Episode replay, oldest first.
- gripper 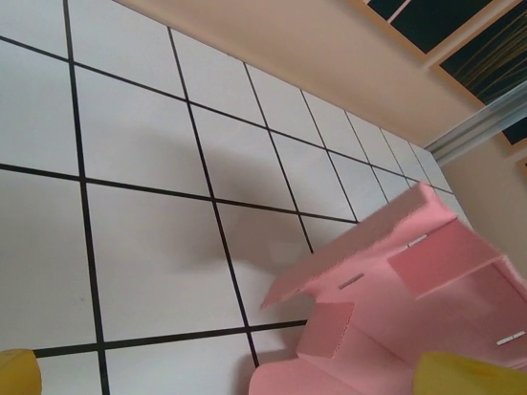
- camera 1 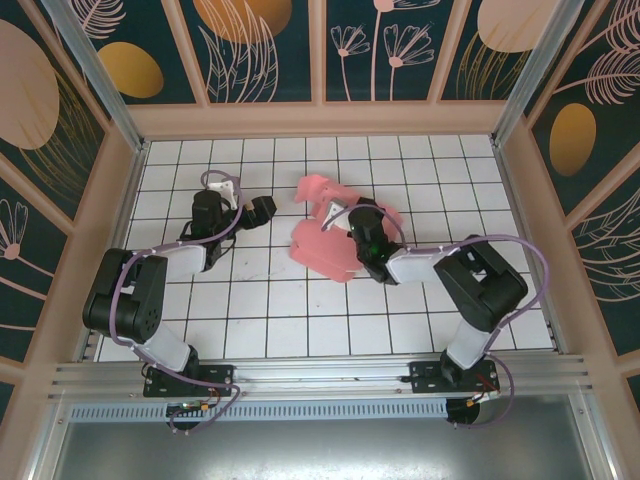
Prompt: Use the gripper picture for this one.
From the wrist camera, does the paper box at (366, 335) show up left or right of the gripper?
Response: Right.

